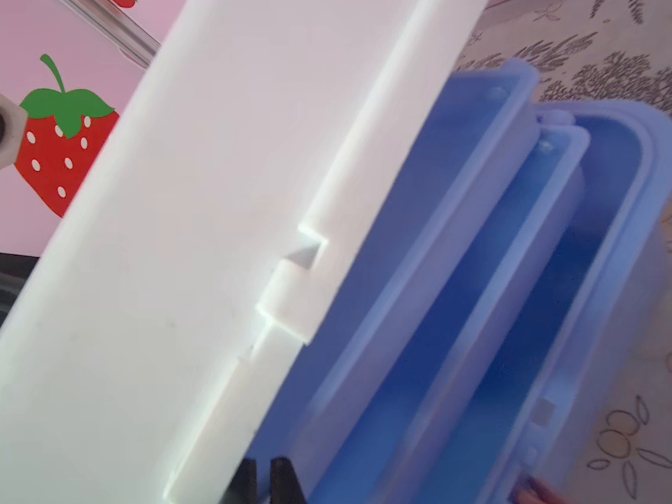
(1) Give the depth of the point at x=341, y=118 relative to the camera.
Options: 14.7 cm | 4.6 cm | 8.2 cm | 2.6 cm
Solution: 8.2 cm
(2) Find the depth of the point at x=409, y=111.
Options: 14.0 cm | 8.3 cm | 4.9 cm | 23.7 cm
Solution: 8.3 cm
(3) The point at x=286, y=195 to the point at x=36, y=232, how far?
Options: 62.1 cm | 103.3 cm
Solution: 62.1 cm
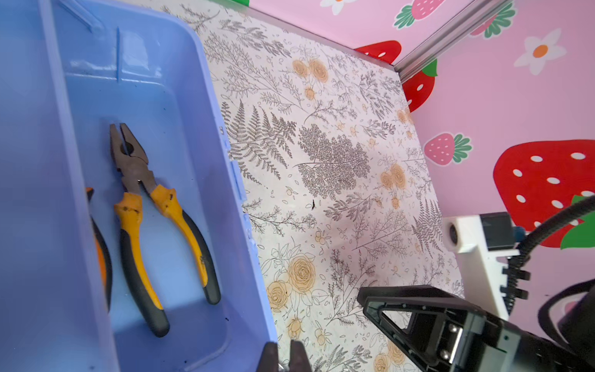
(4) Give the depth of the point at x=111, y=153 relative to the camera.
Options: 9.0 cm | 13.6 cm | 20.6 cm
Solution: 20.6 cm
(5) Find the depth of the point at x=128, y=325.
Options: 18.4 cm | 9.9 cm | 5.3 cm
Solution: 18.4 cm
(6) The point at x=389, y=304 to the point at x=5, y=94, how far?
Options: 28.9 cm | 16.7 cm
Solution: 28.9 cm
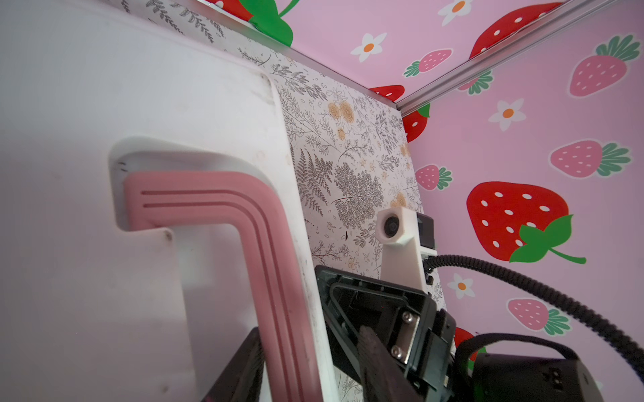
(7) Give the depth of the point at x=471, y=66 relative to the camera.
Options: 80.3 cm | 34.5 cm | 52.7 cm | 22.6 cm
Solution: 52.7 cm
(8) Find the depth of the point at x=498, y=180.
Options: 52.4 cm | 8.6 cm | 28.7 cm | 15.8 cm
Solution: 52.4 cm
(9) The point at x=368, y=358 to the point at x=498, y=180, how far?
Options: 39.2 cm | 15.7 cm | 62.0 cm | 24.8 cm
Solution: 62.0 cm
